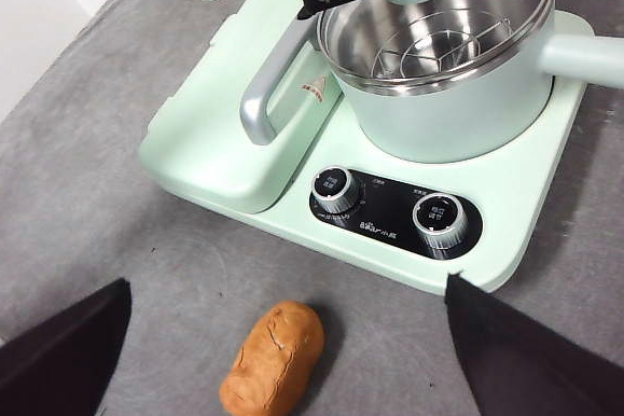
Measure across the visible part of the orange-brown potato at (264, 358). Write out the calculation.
Physical size ≈ 5.7 cm
Endpoints: (241, 346), (308, 382)
Size in the image = sqrt((308 - 241)^2 + (382 - 346)^2) = 76 px
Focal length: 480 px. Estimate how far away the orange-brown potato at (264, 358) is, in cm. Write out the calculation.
Depth = focal length * physical size / size in the image = 480 * 5.7 / 76 = 36.0 cm
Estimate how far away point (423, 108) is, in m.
0.316
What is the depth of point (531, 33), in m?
0.292
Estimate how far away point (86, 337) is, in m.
0.100
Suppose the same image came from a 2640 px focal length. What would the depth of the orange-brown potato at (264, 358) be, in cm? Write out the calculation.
Depth = focal length * physical size / size in the image = 2640 * 5.7 / 76 = 198.0 cm
